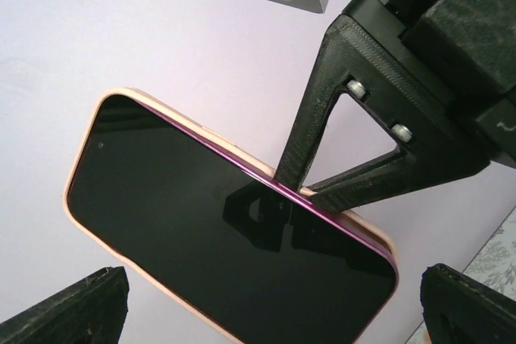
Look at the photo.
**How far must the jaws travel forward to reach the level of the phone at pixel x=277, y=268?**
3.1 cm.

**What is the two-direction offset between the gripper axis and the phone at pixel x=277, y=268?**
Right by 0.2 cm, then down by 2.2 cm.

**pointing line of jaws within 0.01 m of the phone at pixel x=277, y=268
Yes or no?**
No.

